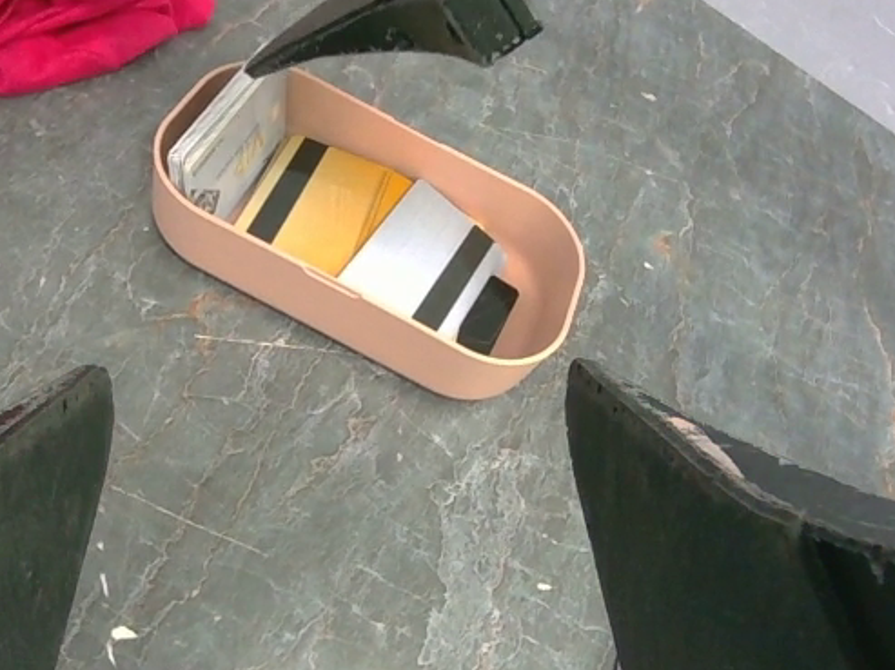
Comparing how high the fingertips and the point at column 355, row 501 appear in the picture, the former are higher.
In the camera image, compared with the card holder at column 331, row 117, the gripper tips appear lower.
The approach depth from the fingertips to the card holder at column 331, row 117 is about 21.9cm.
